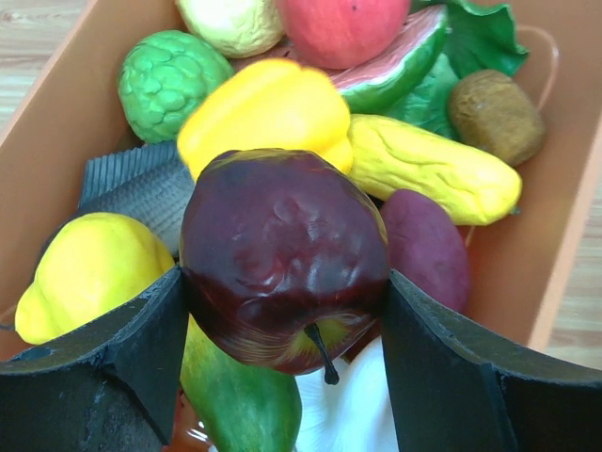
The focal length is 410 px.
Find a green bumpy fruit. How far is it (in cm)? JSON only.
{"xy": [174, 70], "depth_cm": 23.0}
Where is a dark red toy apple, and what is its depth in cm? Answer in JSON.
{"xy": [285, 254], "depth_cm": 11.5}
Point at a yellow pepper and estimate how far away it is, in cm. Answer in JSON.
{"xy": [277, 107], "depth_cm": 19.1}
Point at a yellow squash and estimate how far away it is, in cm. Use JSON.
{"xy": [409, 159], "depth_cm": 22.4}
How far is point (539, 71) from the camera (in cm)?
26.0
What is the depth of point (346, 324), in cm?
12.7
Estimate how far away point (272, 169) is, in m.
0.130
